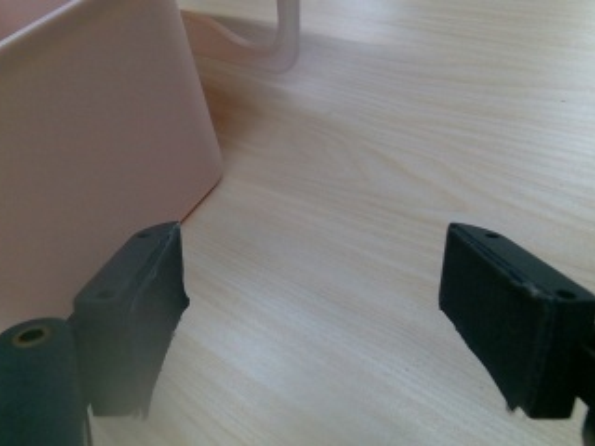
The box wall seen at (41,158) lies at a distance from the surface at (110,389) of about 125 millimeters.
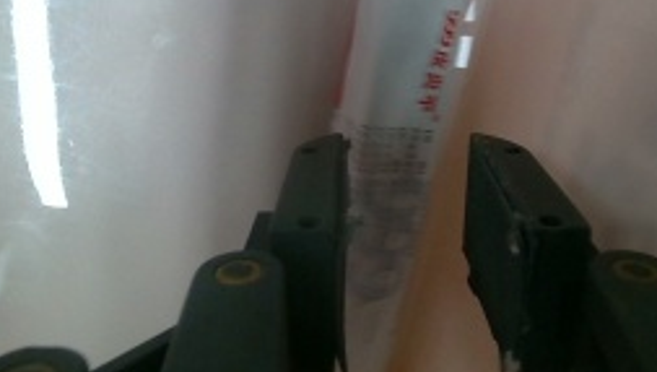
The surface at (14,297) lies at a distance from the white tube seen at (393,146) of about 97 millimeters.
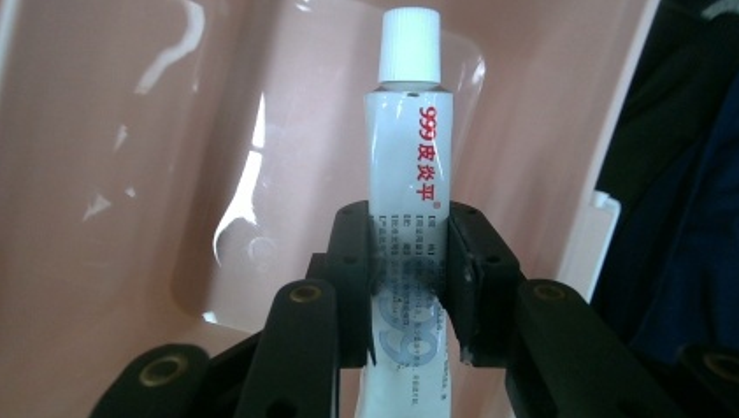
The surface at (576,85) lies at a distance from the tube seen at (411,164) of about 76 millimeters.
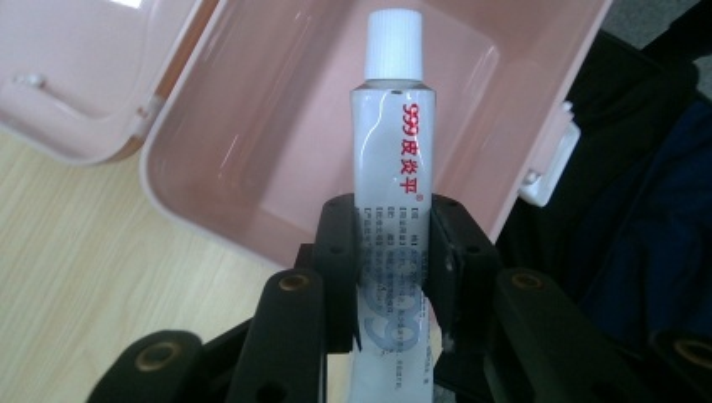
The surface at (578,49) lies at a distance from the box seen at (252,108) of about 210 millimeters.
